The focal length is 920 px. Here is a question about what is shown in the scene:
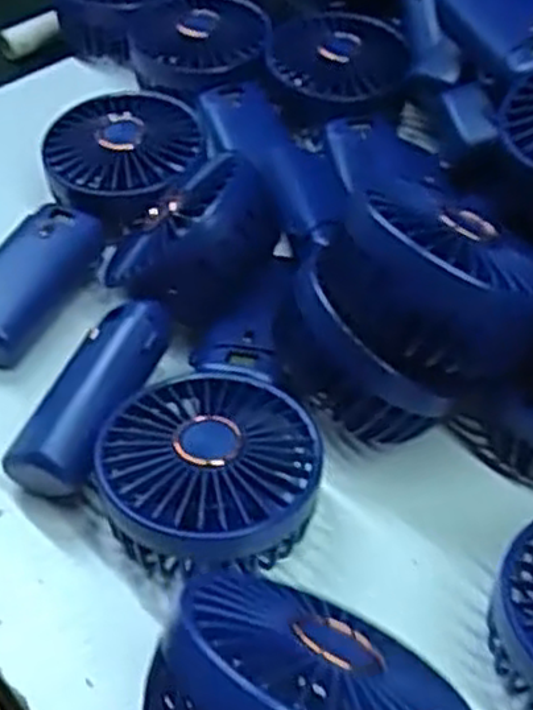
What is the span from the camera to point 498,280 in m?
0.322

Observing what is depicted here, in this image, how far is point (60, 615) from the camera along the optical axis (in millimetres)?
347

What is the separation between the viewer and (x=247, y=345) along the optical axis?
15.93 inches

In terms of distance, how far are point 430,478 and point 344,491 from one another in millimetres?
40

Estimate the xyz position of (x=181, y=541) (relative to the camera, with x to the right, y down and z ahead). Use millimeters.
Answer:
(-30, 67, 323)

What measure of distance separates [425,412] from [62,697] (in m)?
0.177

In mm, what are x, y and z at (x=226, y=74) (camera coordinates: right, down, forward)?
(-24, -164, 562)

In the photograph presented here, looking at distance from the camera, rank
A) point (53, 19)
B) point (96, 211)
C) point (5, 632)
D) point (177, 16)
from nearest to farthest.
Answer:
point (5, 632), point (96, 211), point (177, 16), point (53, 19)

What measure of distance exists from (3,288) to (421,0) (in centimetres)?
29.2

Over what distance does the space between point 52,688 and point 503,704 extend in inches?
6.44

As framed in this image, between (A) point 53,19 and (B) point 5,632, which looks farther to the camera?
(A) point 53,19

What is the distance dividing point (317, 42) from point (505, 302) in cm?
30.9

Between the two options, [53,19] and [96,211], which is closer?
[96,211]

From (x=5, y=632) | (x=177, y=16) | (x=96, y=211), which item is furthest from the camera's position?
(x=177, y=16)

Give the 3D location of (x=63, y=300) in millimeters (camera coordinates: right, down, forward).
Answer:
(-101, -26, 458)

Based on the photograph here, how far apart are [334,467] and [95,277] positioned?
165 mm

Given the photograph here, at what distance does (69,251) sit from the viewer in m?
0.462

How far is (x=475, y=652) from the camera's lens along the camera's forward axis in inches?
13.35

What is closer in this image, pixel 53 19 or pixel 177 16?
pixel 177 16

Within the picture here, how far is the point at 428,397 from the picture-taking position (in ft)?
1.214

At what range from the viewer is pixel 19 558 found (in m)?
0.365

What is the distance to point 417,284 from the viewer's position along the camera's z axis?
1.076 feet

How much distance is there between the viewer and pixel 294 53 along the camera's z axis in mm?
578
